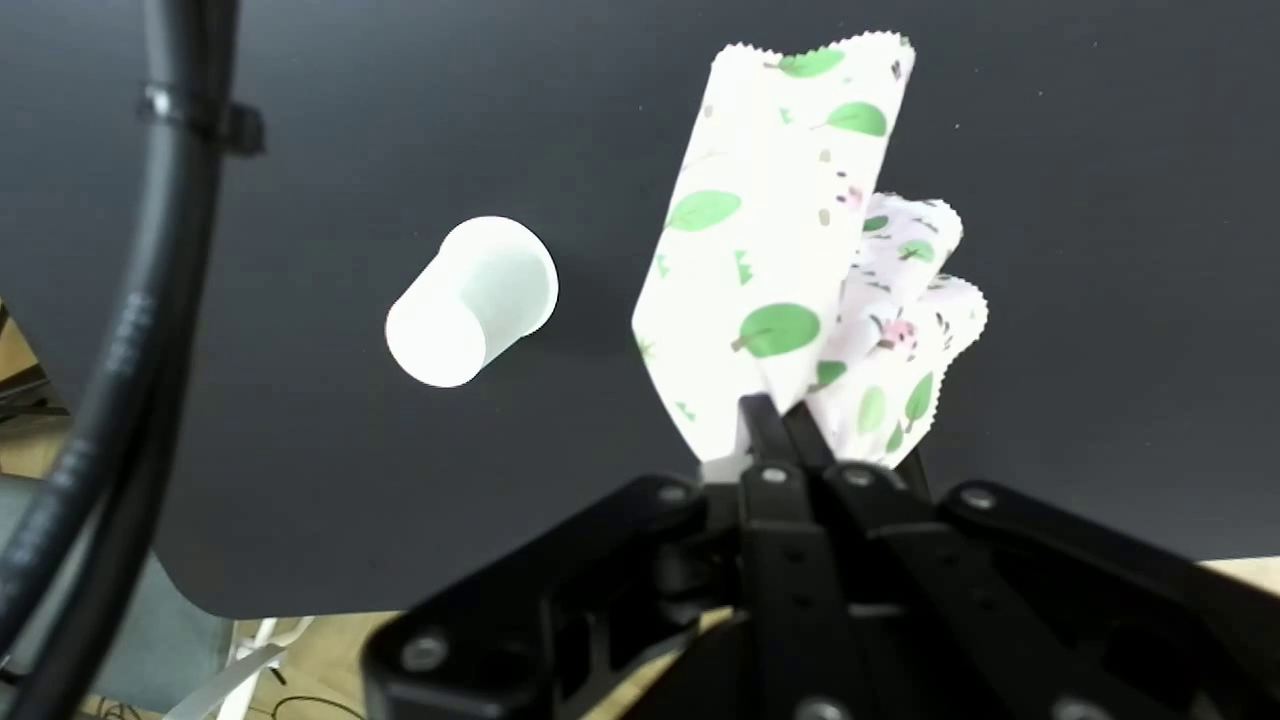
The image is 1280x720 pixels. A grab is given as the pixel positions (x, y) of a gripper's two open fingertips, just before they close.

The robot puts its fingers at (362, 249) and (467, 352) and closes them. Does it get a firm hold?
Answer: No

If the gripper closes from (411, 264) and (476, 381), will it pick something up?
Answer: Yes

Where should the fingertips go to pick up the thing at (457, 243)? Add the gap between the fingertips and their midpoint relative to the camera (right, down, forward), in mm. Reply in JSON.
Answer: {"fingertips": [[401, 271], [508, 368]], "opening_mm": 85, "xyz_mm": [-114, -26, 444]}

